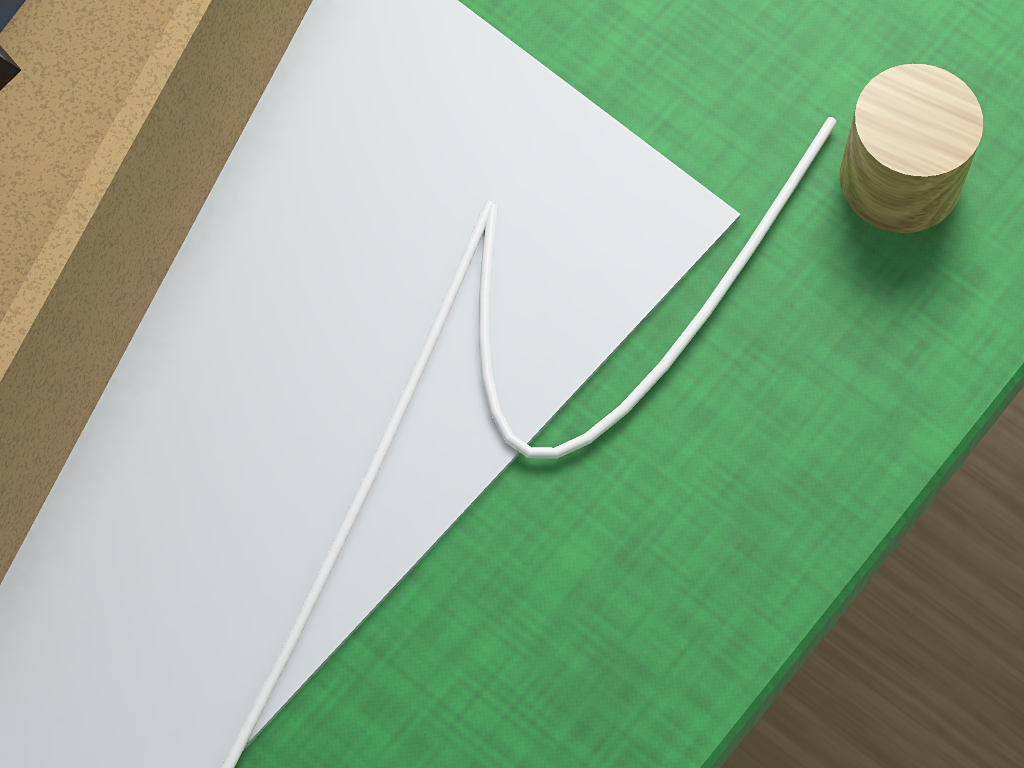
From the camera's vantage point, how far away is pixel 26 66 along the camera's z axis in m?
0.724

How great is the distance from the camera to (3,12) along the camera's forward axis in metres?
0.723

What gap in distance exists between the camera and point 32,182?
2.326 feet

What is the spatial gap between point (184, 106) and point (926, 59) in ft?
0.741

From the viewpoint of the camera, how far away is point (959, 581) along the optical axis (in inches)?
54.20

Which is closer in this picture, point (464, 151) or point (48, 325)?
point (48, 325)

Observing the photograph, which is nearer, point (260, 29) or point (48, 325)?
point (48, 325)

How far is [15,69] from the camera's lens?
65.0 centimetres

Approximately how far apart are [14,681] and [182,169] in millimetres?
148

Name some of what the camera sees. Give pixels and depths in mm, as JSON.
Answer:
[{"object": "cylinder", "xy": [910, 147], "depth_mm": 679}]

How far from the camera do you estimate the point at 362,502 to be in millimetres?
671

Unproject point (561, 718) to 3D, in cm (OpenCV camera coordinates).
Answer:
(1.3, 9.0, 65.3)

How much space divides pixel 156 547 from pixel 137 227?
88 mm

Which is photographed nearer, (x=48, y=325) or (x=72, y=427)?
(x=48, y=325)

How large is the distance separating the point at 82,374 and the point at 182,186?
0.203 feet

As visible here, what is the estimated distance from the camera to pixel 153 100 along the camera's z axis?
637mm

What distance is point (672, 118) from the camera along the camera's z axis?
0.723 meters

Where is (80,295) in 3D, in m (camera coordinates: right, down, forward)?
(-0.113, -0.023, 0.639)
